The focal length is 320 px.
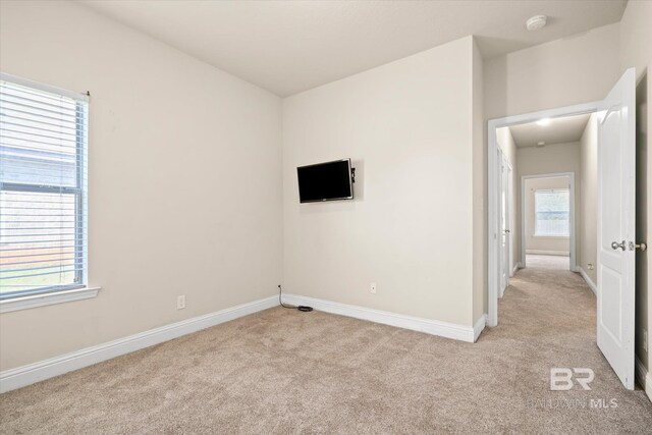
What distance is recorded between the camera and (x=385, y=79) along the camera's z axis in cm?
348

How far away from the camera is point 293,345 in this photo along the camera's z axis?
9.37 feet

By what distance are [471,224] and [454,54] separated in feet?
5.33

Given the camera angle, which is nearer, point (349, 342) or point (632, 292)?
point (632, 292)

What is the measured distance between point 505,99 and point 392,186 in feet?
4.77

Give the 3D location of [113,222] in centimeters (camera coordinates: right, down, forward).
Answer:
(-178, 4, 265)

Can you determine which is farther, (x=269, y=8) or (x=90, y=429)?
(x=269, y=8)

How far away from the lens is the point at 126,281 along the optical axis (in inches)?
107

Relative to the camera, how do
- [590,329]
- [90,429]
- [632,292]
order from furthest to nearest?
[590,329] > [632,292] > [90,429]

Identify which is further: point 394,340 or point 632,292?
point 394,340

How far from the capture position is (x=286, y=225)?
14.2 ft

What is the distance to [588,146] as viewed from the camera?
5723mm

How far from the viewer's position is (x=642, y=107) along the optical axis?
2.24 metres

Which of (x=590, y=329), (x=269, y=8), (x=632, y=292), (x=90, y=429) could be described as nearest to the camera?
(x=90, y=429)

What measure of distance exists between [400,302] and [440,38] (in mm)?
2634

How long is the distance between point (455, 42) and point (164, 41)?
2762 mm

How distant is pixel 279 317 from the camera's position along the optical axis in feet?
12.2

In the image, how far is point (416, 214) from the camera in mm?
3277

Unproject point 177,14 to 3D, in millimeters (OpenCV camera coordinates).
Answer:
(-1221, -1670, 2600)

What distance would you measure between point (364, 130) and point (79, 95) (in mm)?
2641

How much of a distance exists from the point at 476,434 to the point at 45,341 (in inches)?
114

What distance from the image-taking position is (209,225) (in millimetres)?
3404

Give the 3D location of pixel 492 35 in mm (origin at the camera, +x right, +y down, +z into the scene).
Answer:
(1533, -1678, 2904)
